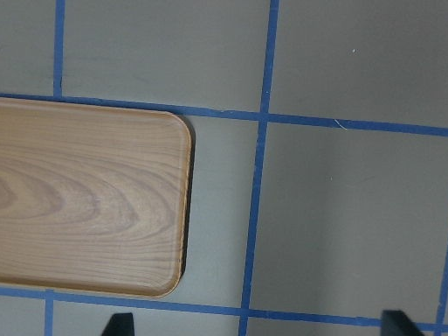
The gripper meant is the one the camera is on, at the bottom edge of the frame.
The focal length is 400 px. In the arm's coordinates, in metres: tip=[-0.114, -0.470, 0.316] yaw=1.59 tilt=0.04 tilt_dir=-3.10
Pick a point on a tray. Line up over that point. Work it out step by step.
Tray: pixel (65, 196)
Going straight down, the gripper lands at: (236, 205)
Offset right in the picture ≈ -0.206 m
Offset up in the picture ≈ 0.016 m
Picture right, in the arm's axes = (cos(yaw), sin(yaw)) = (cos(1.59), sin(1.59)) = (-0.019, 1.000)
Picture up, in the arm's axes = (-sin(yaw), cos(yaw)) = (-1.000, -0.019)
Move = offset right · picture right + offset up · picture up = -0.206 · (-0.019, 1.000) + 0.016 · (-1.000, -0.019) = (-0.012, -0.206) m
New position = tip + move = (-0.114, -0.470) + (-0.012, -0.206) = (-0.126, -0.676) m
Length of the move = √((-0.012)² + (-0.206)²) = 0.206 m
Lined up already (within 0.02 m)? 0.206 ≥ 0.02, so no
